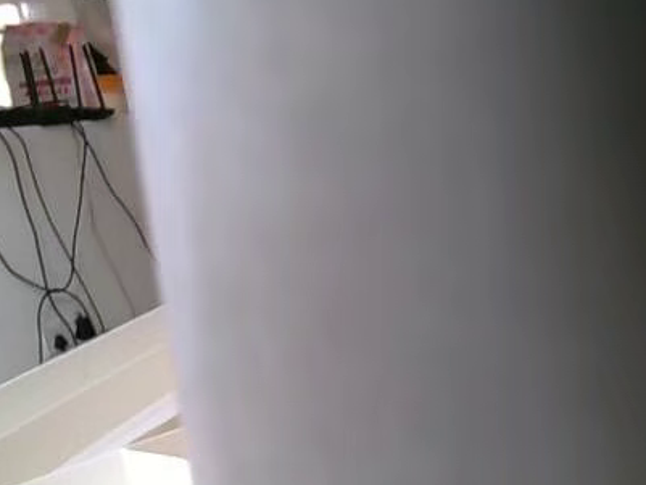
[request] At what distance from the camera does pixel column 342, row 337 appear, in centimeters?
[reply] Close to 6.1 centimetres.
[request] camera to pixel column 353, row 198 distance pls
In centimeters, please.
[reply] Somewhere near 6.3 centimetres.
[request] What depth would a depth sensor at the camera report for pixel column 360, row 419, in centimeters?
[reply] 5.6 centimetres.
[request] How far away does pixel column 211, row 435 sit from the point where this was shot, in centimeters?
[reply] Close to 7.0 centimetres.
[request] Could you estimate how far pixel column 640, row 237 is from the camera, in centimeters?
[reply] Roughly 5.2 centimetres.
